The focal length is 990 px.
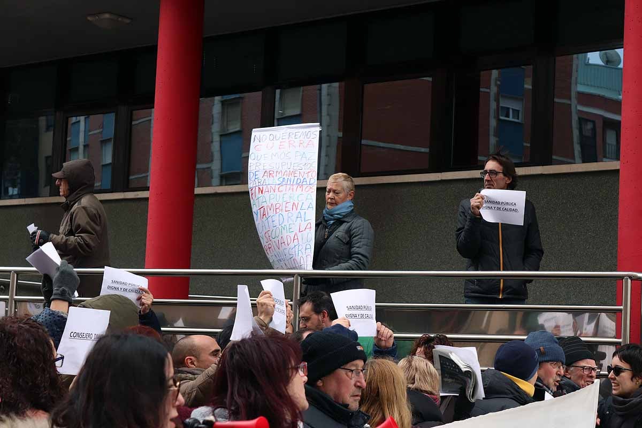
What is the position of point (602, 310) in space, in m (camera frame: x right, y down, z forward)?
(2.00, 0.68, 7.02)

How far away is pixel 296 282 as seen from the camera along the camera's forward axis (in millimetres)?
7500

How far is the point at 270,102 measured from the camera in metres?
12.6

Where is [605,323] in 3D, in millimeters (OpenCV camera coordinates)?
(2066, 797, 7152)

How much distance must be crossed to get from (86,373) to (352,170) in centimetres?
908

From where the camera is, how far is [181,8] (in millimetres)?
10453

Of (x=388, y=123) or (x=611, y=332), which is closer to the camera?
(x=611, y=332)

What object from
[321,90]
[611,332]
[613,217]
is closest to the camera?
[611,332]

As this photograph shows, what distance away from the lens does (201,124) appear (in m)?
13.1

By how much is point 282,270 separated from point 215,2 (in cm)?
542

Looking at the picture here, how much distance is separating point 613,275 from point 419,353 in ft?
4.74

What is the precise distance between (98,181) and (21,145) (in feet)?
6.22

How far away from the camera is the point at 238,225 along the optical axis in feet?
41.5

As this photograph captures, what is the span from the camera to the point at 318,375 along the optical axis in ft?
14.4

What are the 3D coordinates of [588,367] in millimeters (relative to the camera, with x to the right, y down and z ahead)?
(1907, 1095, 7023)

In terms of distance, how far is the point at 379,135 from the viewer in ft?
38.4

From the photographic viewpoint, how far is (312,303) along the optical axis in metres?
7.16

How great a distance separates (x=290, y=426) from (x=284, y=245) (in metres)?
4.95

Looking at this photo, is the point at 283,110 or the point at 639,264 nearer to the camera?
the point at 639,264

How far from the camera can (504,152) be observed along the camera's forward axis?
10.6 m

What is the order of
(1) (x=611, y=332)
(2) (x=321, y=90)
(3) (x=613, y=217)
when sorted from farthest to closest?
(2) (x=321, y=90) → (3) (x=613, y=217) → (1) (x=611, y=332)

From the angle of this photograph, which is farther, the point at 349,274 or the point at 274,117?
the point at 274,117

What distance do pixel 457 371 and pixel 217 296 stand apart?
7613 mm
